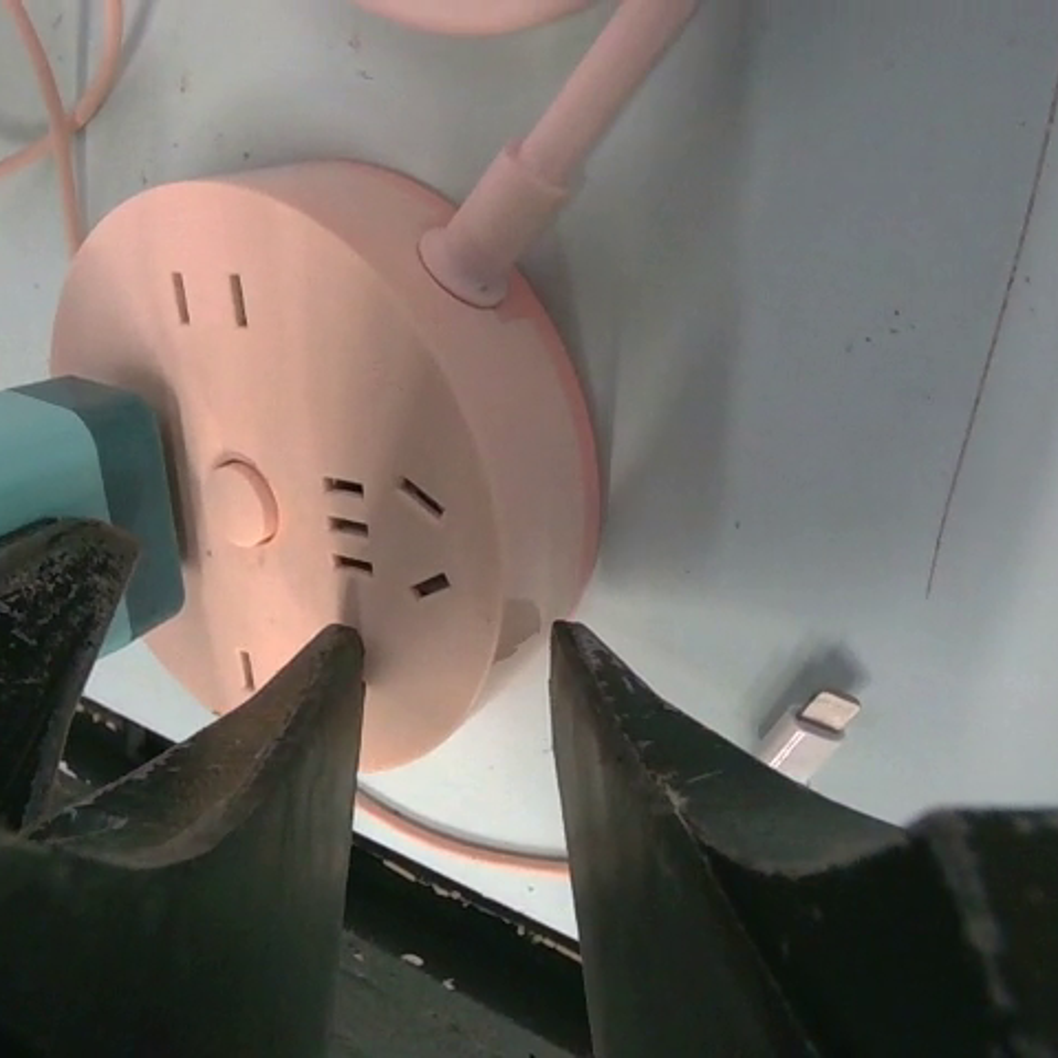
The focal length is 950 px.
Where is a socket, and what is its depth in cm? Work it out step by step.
Location: (371, 408)
Endpoints: (245, 175), (442, 739)
Size in pixels = sqrt((442 - 245)**2 + (739 - 175)**2) = 597 px
True size ~ 8.6 cm
Depth = focal length * true size / size in pixels = 950 * 8.6 / 597 = 13.7 cm
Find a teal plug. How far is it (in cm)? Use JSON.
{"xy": [45, 450], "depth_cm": 13.7}
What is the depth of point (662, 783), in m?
0.084
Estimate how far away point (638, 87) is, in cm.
11.9
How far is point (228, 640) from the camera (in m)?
0.170
